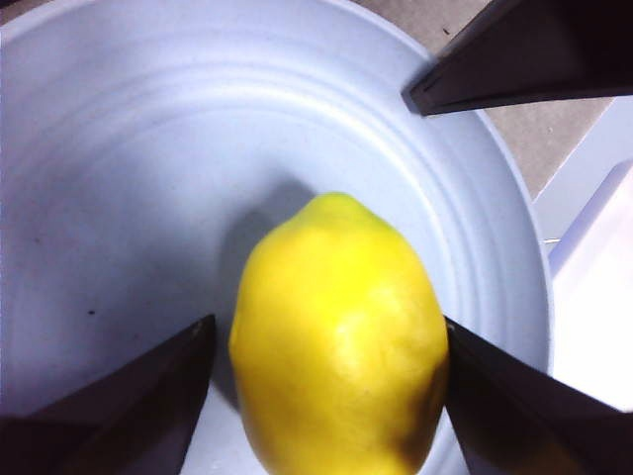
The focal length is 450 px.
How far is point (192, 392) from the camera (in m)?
0.11
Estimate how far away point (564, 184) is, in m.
0.33
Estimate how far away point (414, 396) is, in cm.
9.8
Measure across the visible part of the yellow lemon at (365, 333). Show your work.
True span ≈ 5.1 cm
Edge pixels: (230, 333), (445, 333)
Apparent span = 445 − 230 = 215 px
